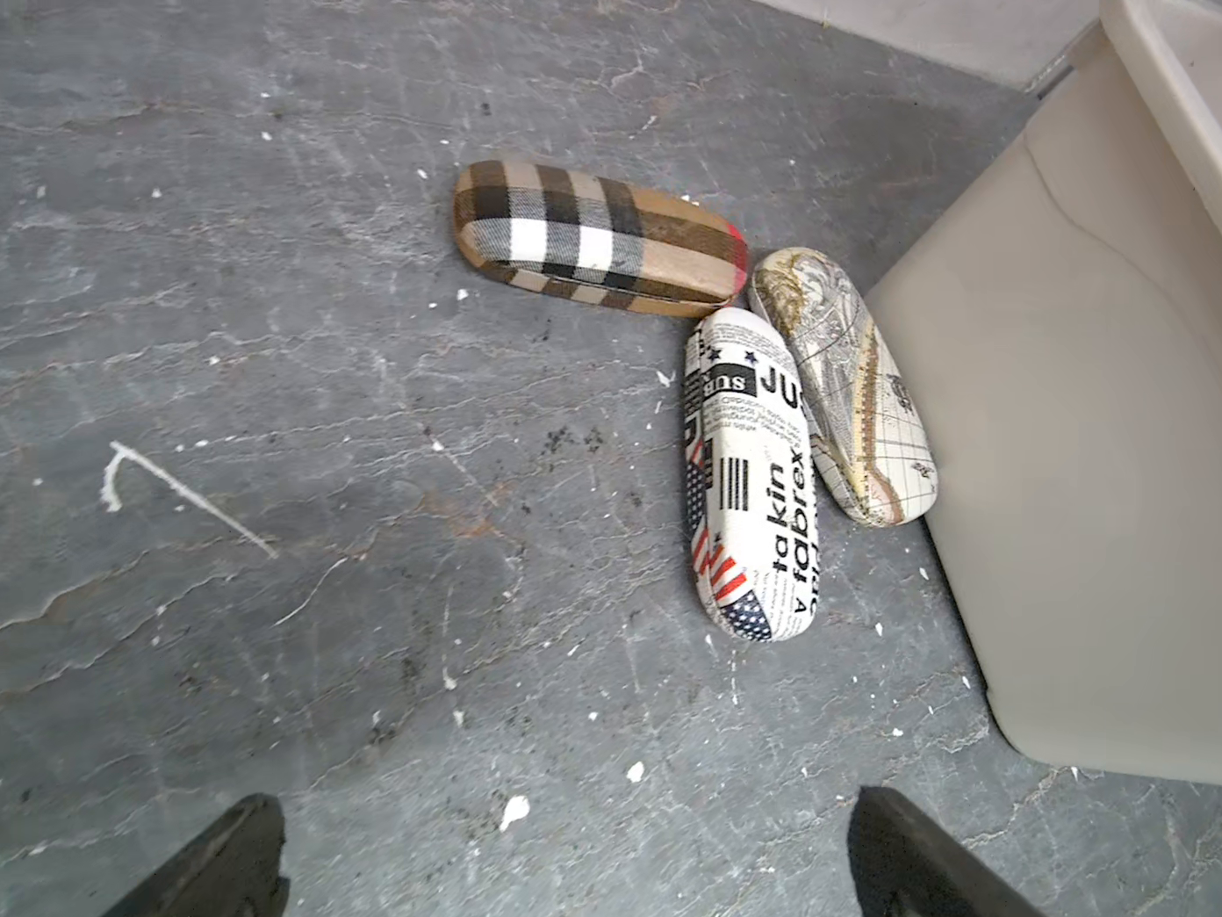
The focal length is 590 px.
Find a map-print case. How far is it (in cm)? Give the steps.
Position in the image: (847, 387)
Edge pixels: (789, 247), (901, 523)
Apparent size = sqrt((901 - 789)^2 + (523 - 247)^2) = 298 px
True size: about 15.7 cm
Distance from the camera = focal length * true size / apparent size = 590 * 15.7 / 298 = 31.1 cm
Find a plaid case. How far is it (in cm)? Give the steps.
Position in the image: (601, 240)
Edge pixels: (452, 208), (746, 275)
Apparent size = sqrt((746 - 452)^2 + (275 - 208)^2) = 302 px
True size: about 15.5 cm
Distance from the camera = focal length * true size / apparent size = 590 * 15.5 / 302 = 30.3 cm
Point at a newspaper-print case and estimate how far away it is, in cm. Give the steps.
Position in the image: (751, 475)
Edge pixels: (735, 308), (761, 641)
Apparent size = sqrt((761 - 735)^2 + (641 - 308)^2) = 334 px
True size: about 15.6 cm
Distance from the camera = focal length * true size / apparent size = 590 * 15.6 / 334 = 27.6 cm
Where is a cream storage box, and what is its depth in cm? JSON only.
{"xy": [1097, 458], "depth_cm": 25.3}
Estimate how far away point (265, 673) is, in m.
0.210
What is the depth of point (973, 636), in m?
0.318
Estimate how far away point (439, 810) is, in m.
0.214
